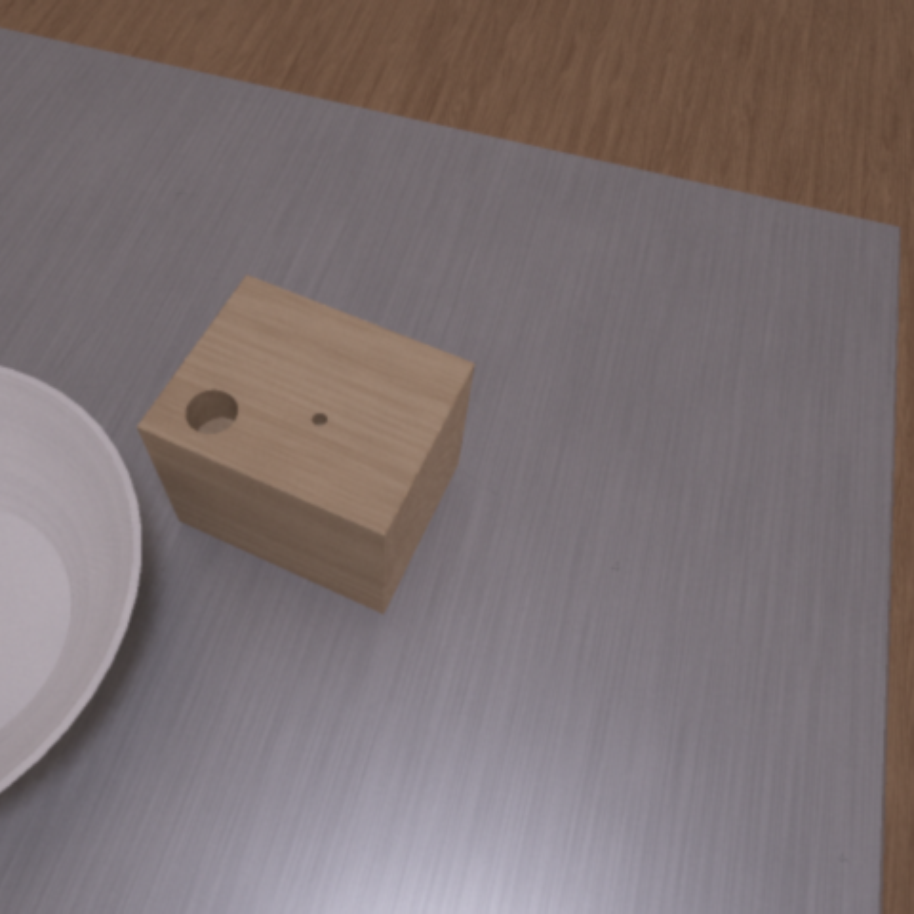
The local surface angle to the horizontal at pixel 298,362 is 0°.
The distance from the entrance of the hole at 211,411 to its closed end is 1.6 cm.
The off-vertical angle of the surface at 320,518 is 1°.
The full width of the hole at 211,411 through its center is 1.5 cm.
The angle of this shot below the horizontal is 60°.
